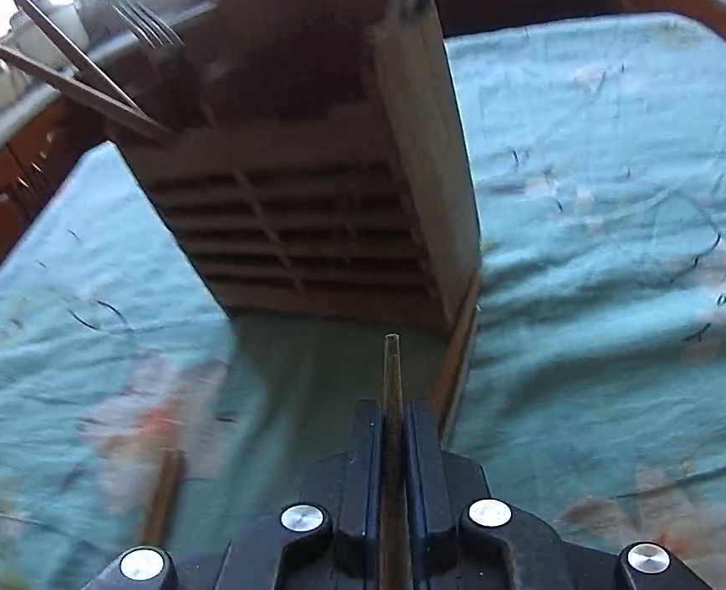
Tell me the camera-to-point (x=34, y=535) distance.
I'd say 22.0 centimeters.
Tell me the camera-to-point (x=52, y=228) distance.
I'd say 50.7 centimeters.
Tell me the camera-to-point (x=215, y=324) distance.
I'd say 29.9 centimeters.
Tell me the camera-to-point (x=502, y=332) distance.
I'd say 22.9 centimeters.
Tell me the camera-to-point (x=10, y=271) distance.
I'd say 46.8 centimeters.
